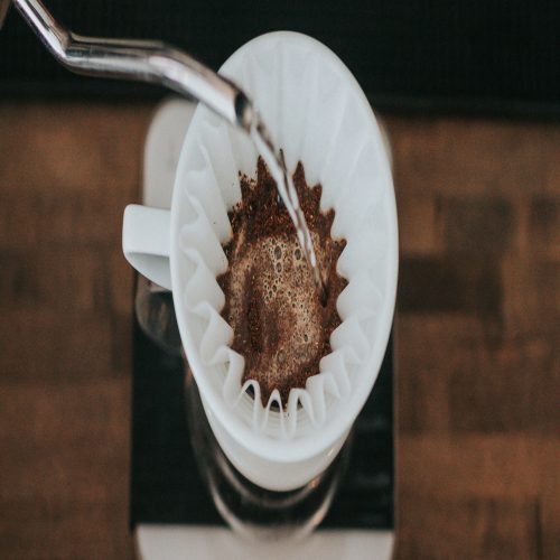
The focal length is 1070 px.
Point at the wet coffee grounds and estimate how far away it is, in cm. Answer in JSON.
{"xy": [280, 286], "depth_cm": 32.3}
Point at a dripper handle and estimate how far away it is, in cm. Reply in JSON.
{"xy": [148, 242], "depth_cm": 27.9}
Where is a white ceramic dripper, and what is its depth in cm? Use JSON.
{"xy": [197, 254], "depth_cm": 27.7}
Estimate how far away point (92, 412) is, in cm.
42.0
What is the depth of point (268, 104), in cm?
30.3
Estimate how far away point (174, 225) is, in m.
0.272
